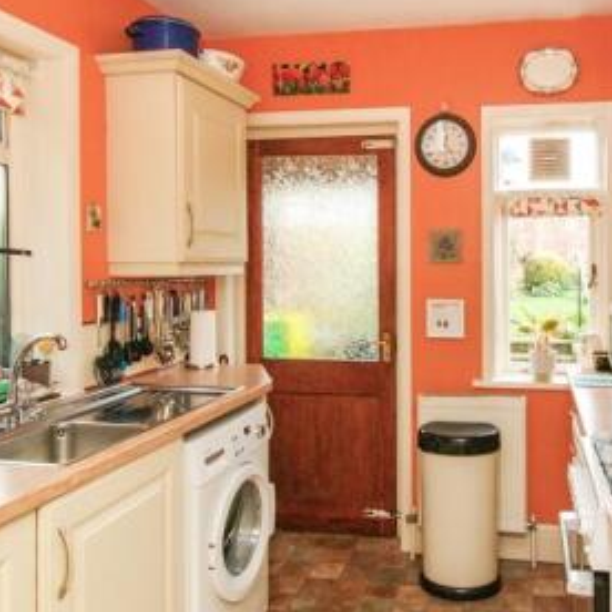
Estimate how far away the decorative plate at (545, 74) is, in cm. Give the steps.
Endpoints: (517, 70), (579, 70)
Actual size ≈ 27.5 cm
Size in the image = 579 − 517 = 62 px
Focal length ≈ 610 px
Distance from the camera = focal length × actual size / size in the image = 610 × 27.5 / 62 = 270.6 cm
